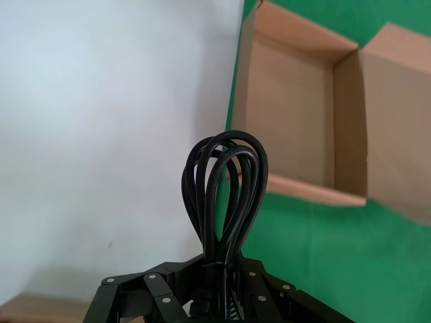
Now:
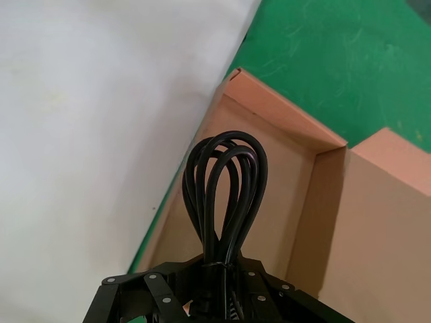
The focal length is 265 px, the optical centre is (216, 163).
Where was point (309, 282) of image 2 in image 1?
[357, 158]
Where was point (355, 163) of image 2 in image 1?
[369, 61]
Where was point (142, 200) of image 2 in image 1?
[212, 125]
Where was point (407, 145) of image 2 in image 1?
[409, 34]
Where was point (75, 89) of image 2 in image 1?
[137, 49]
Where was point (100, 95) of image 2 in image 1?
[157, 50]
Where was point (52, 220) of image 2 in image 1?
[154, 150]
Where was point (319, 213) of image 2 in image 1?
[350, 107]
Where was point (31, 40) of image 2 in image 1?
[94, 18]
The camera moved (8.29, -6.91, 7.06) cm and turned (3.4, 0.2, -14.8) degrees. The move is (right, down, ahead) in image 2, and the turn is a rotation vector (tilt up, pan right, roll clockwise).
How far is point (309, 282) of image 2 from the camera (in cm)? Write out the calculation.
Match in image 1: (357, 158)
Lens distortion: small
Corrected for the turn = (357, 158) rotated by (-3.4, -0.2, 14.8) degrees = (351, 210)
Parallax in y = 210 - 282 = -72 px
Pixels from centre = 210 - 163 = 47 px
Depth = (focal length · move down - pixels from centre · move ahead) / parallax = (265 · (-6.91) - 47 · 7.06) / (-72) = (-1831.15 - 331.82) / (-72) = -2162.97 / (-72) = 30.0 cm
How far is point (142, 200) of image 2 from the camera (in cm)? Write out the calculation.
Match in image 1: (212, 125)
Lens distortion: small
Corrected for the turn = (212, 125) rotated by (-3.4, -0.2, 14.8) degrees = (219, 141)
Parallax in x = 219 - 142 = 77 px
Pixels from centre = 219 - 216 = 3 px
Depth = (focal length · move right - pixels from centre · move ahead) / parallax = (265 · 8.29 - 3 · 7.06) / 77 = (2196.85 - 21.18) / 77 = 2175.67 / 77 = 28.3 cm
